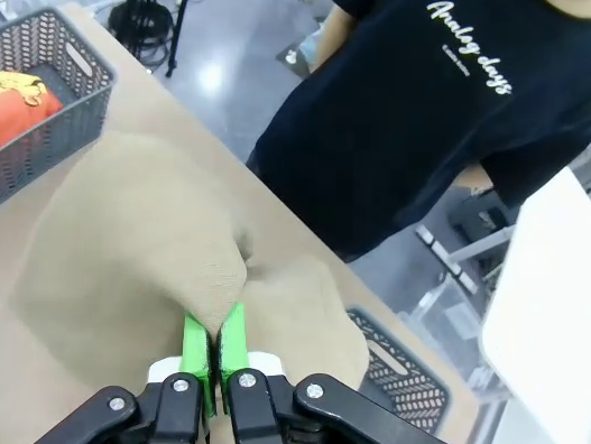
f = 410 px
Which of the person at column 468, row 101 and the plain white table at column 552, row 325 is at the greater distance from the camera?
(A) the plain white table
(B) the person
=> A
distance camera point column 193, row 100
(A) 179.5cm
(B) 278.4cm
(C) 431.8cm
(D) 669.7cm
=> A
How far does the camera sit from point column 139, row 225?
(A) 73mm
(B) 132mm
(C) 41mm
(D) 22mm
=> B
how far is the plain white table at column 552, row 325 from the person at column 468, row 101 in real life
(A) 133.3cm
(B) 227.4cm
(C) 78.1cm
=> C
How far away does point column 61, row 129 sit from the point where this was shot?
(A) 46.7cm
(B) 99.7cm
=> A
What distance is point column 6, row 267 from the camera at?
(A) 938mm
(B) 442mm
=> B
